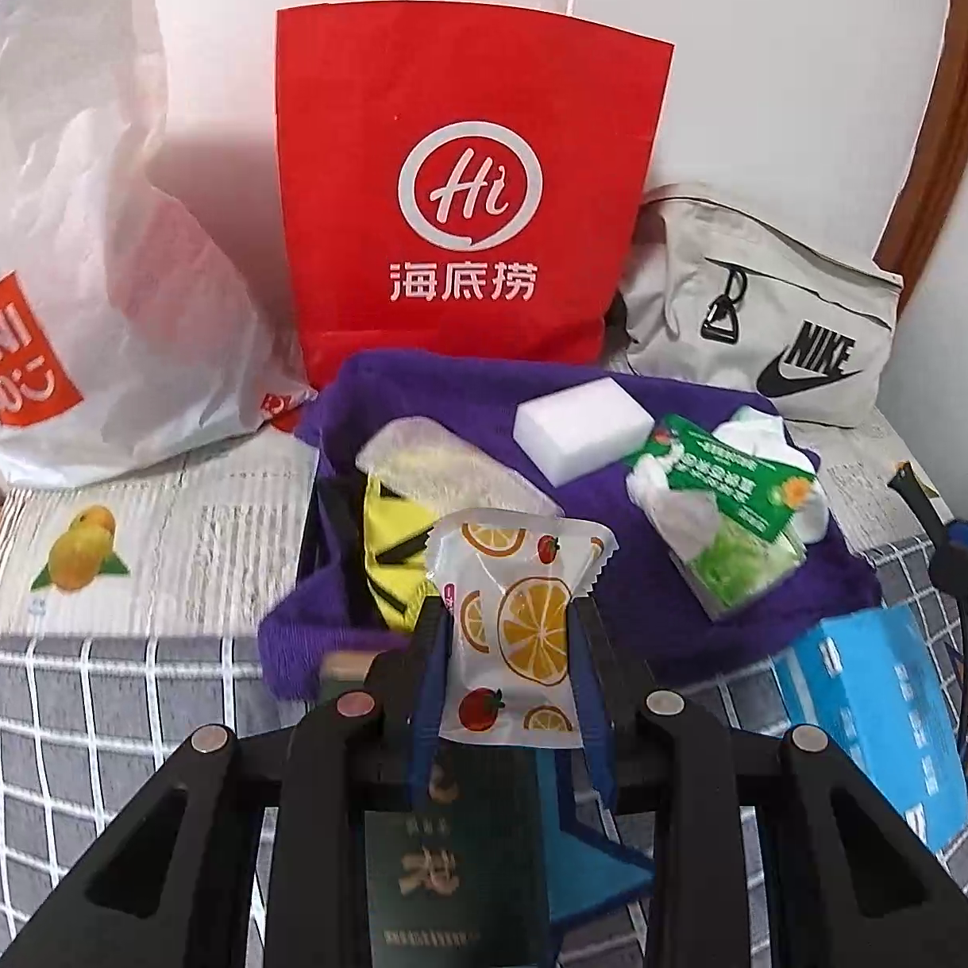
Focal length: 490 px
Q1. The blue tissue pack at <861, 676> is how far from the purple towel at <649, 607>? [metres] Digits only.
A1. 0.128

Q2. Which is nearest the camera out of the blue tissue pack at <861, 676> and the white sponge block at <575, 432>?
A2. blue tissue pack

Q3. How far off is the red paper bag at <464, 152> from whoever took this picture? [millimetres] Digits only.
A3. 229

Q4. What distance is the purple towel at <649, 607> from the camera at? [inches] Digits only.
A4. 10.3

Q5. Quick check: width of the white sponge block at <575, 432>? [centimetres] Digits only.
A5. 5.6

